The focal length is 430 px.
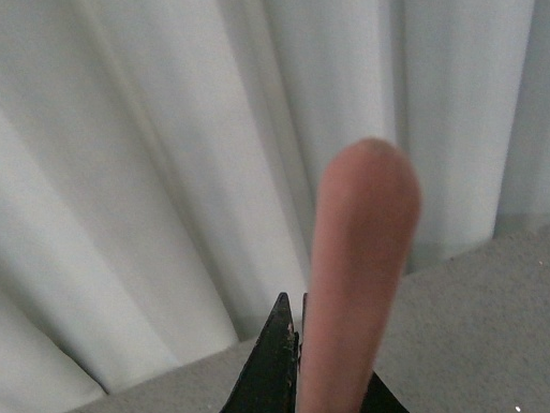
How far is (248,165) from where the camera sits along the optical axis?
0.37 metres

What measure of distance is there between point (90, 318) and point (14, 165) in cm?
20.1

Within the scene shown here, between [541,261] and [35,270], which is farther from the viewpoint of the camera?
[541,261]

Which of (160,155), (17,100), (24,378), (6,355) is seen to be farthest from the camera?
(24,378)

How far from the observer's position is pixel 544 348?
1.418 feet

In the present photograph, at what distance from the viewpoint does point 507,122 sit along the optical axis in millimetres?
446

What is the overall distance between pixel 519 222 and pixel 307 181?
1.034 ft

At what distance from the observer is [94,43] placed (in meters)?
0.30

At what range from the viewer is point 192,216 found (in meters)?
0.42

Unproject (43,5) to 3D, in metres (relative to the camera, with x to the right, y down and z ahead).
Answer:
(-0.148, -0.128, 0.262)

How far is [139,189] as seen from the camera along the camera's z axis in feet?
1.13

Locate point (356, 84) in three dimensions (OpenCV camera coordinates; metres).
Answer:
(0.070, -0.106, 0.377)

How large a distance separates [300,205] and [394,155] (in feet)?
1.30

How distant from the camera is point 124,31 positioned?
0.980 ft

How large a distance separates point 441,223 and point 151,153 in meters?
0.38

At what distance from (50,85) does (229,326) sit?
0.33 meters

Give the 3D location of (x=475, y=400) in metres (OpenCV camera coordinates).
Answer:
(0.188, 0.182, 0.409)

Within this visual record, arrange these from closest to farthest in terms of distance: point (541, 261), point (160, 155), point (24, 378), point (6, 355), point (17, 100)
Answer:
point (17, 100), point (160, 155), point (6, 355), point (24, 378), point (541, 261)

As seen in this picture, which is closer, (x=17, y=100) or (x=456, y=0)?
(x=17, y=100)

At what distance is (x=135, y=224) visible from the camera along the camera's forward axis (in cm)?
35.4

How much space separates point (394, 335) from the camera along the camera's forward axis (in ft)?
1.56

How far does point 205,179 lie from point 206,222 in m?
0.06

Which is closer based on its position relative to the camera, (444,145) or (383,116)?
(383,116)
